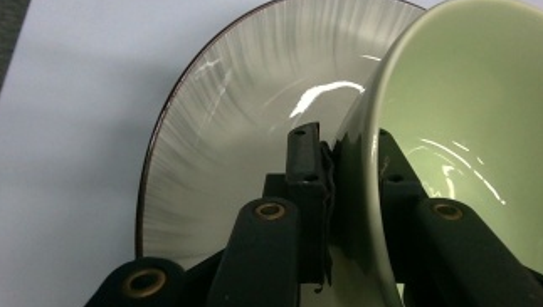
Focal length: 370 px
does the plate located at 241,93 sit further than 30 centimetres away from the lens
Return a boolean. False
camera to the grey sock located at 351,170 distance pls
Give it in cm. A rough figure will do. There isn't a grey sock in this view.
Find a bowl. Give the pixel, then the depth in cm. 520,128, 16 centimetres
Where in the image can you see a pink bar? I can't tell, because I don't see any pink bar.
